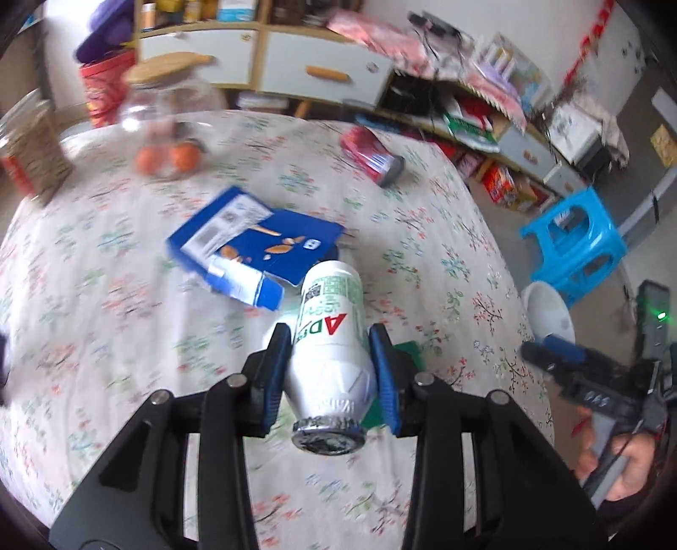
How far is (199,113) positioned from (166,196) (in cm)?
9.6

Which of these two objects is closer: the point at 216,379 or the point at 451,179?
the point at 216,379

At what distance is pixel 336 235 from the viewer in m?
0.22

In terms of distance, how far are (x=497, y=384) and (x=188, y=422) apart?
30.0 centimetres

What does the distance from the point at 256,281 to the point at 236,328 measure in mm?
45

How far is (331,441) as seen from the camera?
0.07 metres

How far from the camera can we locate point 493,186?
1026mm

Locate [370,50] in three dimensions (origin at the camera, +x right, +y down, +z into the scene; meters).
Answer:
(0.115, -0.597, 0.528)

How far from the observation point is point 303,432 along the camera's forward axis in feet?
0.23

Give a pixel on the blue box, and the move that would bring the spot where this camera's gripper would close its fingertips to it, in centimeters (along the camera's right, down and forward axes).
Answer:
(254, 250), offset (-5.7, -4.7, 6.5)

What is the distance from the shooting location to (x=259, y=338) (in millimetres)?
196

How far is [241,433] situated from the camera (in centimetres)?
6.1

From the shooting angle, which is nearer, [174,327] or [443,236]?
[174,327]

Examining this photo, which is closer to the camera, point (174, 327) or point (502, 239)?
point (174, 327)

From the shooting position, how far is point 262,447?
0.504 feet

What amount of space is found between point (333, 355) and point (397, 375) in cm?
2.4

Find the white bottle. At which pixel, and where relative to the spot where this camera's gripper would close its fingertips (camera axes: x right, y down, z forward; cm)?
(330, 334), offset (0.1, -0.8, -3.3)

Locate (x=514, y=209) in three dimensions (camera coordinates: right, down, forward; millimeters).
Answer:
(948, -290, 1058)

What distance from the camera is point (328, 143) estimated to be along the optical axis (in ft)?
1.13
